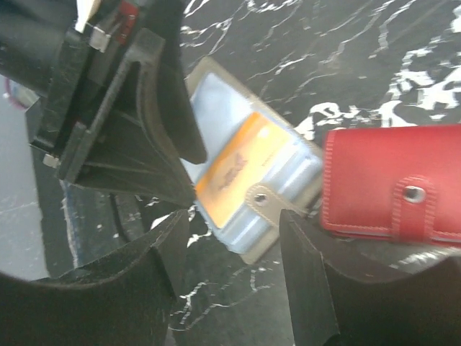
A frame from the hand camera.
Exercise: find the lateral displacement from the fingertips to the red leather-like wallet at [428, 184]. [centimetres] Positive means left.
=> -10.7
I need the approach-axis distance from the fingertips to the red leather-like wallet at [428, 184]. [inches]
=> 0.9
